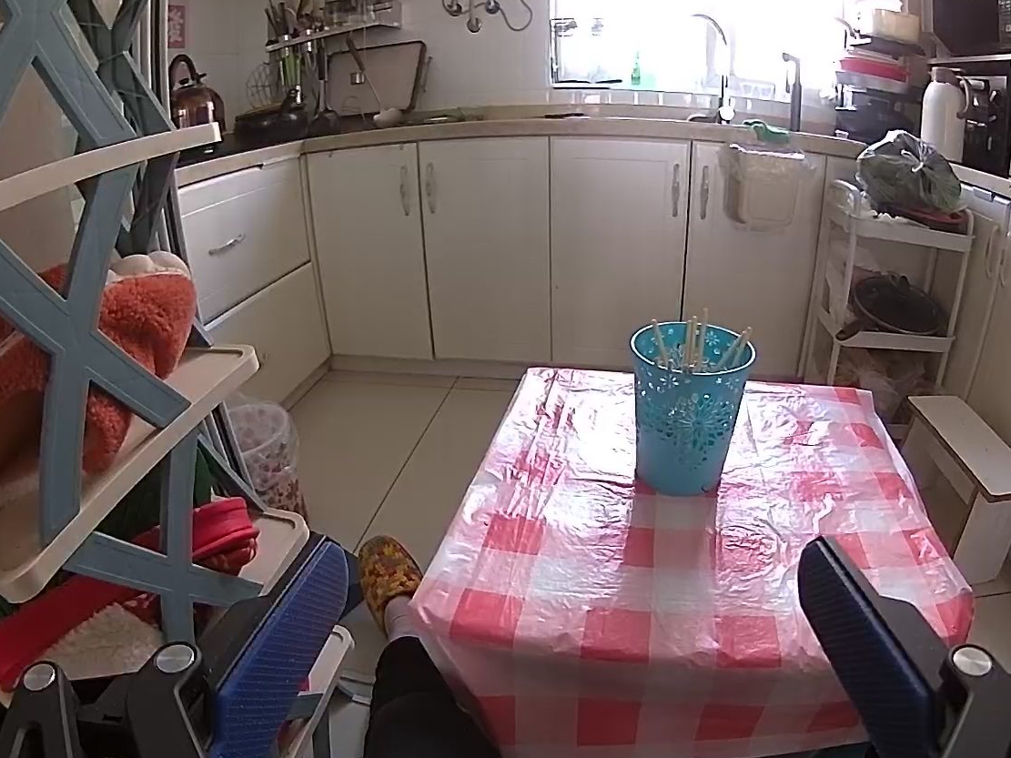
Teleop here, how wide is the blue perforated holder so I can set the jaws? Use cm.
About 11.0 centimeters, judging by the image.

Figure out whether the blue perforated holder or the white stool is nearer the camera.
The blue perforated holder is nearer.

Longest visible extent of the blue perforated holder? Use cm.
close to 20.0 centimeters

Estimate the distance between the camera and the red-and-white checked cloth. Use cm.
The red-and-white checked cloth sits about 49.5 centimeters away.

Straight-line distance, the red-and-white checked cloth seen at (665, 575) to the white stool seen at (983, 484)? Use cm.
They're about 76.9 centimeters apart.

